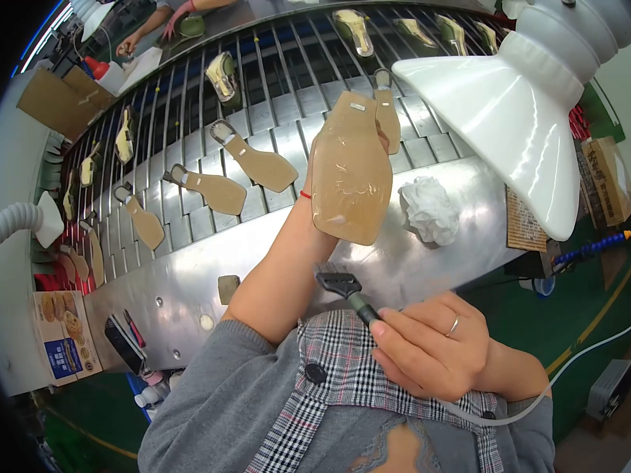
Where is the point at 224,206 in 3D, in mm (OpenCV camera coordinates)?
(-204, -67, 508)

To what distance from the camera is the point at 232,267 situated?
44.0cm

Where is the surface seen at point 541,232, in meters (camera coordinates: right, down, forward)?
(0.523, -0.013, 0.382)

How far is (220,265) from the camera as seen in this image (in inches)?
17.49

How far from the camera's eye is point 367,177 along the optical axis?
21.2 cm

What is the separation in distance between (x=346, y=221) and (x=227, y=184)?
396 mm

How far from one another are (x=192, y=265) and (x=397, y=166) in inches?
18.82

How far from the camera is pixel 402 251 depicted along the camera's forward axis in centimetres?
41.9

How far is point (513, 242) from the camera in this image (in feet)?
1.277

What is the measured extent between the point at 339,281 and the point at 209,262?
1.109ft

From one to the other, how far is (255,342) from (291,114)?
0.491 meters

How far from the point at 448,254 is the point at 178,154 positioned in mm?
684

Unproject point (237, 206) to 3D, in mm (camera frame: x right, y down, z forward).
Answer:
(-169, -65, 505)

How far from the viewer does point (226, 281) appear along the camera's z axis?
432mm

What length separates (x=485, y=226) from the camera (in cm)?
39.9

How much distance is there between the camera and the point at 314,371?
17.8 cm

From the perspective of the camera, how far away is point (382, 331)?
0.530 ft
